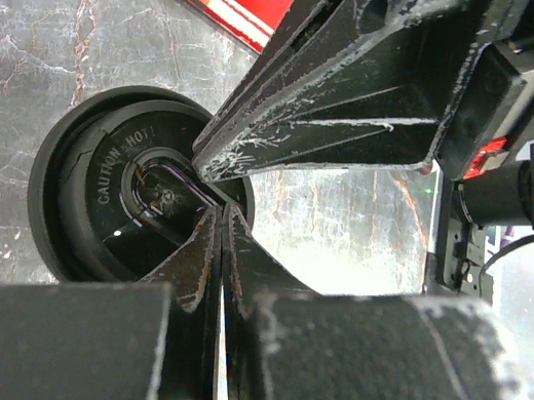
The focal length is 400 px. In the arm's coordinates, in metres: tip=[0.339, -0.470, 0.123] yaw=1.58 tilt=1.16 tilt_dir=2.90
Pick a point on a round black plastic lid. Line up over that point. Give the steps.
Round black plastic lid: pixel (87, 185)
Going straight down, the gripper lands at: (136, 229)
Offset right in the picture ~ -0.047 m
Offset up in the picture ~ 0.008 m
Picture right, in the arm's axes = (cos(yaw), sin(yaw)) = (cos(1.58), sin(1.58)) = (-0.009, 1.000)
Picture up, in the arm's axes = (-sin(yaw), cos(yaw)) = (-1.000, -0.009)
Move = offset right * picture right + offset up * picture up = -0.047 * (-0.009, 1.000) + 0.008 * (-1.000, -0.009) = (-0.008, -0.047) m
New position = tip + move = (0.339, -0.470) + (-0.008, -0.047) = (0.331, -0.517) m
Distance to move = sqrt((-0.008)**2 + (-0.047)**2) = 0.048 m
Lined up before the move (within 0.02 m)? 0.048 >= 0.02, so no
